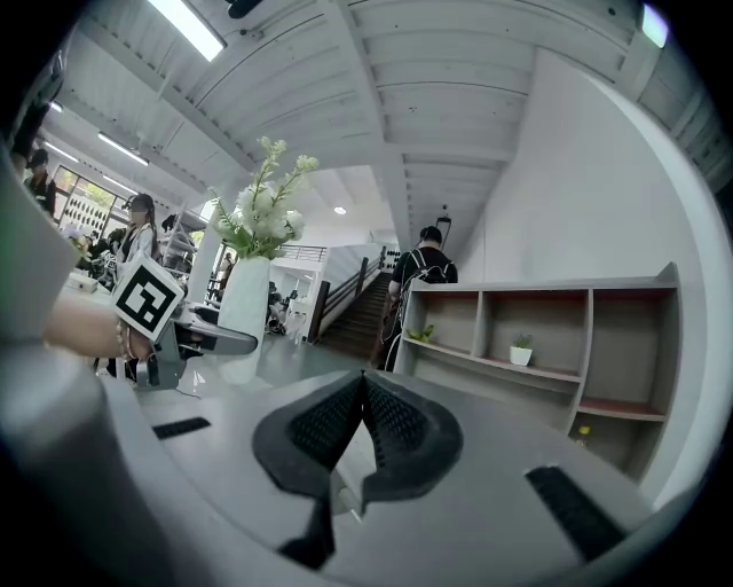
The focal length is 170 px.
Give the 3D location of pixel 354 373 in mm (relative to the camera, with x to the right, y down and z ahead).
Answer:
(-8, 49, 96)

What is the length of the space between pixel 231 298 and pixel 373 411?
0.23m

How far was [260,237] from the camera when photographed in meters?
0.23

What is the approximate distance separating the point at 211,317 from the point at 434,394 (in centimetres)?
33.0

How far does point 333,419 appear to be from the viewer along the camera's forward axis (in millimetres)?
74

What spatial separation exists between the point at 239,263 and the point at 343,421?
24.6 centimetres

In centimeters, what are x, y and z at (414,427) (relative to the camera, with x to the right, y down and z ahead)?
(2.0, 5.9, 6.2)

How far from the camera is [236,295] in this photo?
0.21 metres

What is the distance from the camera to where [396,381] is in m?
0.09

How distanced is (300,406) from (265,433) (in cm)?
1.9

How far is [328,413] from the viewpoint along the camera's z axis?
0.230ft

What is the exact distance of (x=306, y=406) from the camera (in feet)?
0.20

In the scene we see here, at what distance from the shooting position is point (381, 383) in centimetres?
8.6

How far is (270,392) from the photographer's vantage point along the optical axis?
0.07 m

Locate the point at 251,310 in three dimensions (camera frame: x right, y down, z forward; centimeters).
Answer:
(-16.2, 2.8, 21.5)

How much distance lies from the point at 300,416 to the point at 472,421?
0.07 metres

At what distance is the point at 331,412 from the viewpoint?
72mm
